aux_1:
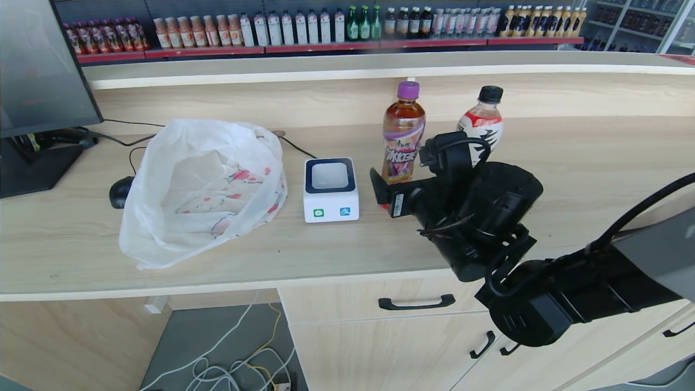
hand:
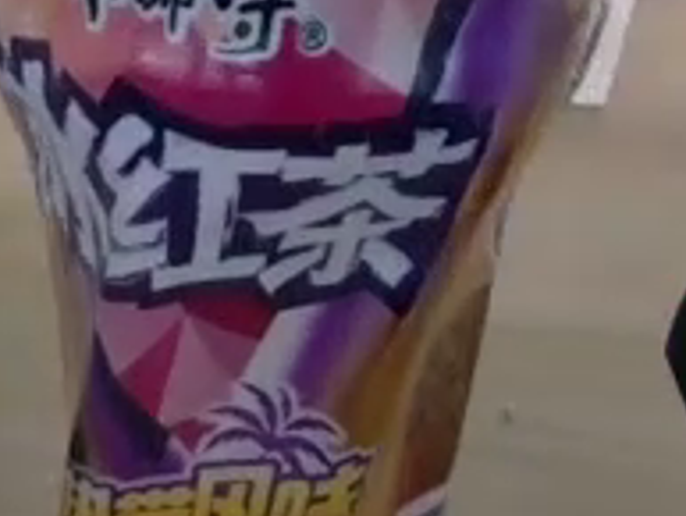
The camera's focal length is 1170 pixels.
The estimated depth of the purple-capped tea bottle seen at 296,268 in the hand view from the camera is 0.109 m.
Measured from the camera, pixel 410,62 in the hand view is 0.096 m away.
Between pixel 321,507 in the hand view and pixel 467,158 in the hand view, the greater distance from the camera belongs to pixel 321,507 in the hand view.
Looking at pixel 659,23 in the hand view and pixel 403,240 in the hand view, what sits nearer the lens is pixel 403,240 in the hand view.
